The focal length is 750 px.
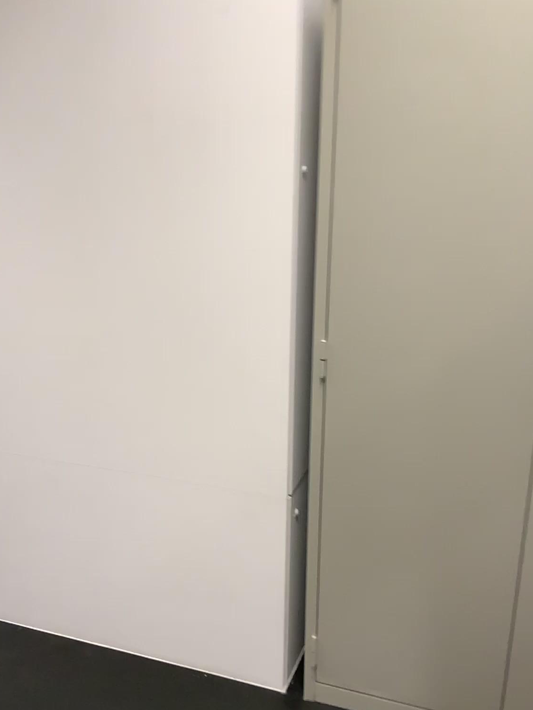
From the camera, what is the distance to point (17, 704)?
1.95 m

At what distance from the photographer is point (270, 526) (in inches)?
75.9

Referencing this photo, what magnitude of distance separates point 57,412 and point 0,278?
0.39 meters

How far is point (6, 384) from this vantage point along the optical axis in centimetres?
209

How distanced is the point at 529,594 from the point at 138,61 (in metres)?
1.51

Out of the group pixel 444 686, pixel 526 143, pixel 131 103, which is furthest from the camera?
pixel 444 686

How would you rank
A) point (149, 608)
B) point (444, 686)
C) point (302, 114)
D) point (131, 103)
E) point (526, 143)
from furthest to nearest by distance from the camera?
point (149, 608)
point (444, 686)
point (131, 103)
point (302, 114)
point (526, 143)

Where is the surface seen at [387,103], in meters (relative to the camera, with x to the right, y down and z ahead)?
(0.25, -0.51, 1.56)

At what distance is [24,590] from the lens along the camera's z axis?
7.43 ft

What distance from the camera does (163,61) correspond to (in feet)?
5.59

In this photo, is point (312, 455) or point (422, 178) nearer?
point (422, 178)

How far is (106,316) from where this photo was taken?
75.7 inches

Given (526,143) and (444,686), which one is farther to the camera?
(444,686)

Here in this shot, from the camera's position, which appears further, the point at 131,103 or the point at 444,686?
the point at 444,686

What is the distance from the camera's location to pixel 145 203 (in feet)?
5.93

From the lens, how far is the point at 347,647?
1.92 m

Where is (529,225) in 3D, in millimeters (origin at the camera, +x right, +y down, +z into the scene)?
(526, -260, 1527)

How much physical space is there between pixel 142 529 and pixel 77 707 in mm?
484

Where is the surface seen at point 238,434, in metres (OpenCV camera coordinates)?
(-0.07, 0.20, 1.89)

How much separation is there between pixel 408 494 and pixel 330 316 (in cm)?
46

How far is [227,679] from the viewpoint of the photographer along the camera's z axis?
207 cm

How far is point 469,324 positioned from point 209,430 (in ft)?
2.29

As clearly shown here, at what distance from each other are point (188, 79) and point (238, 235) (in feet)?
1.18
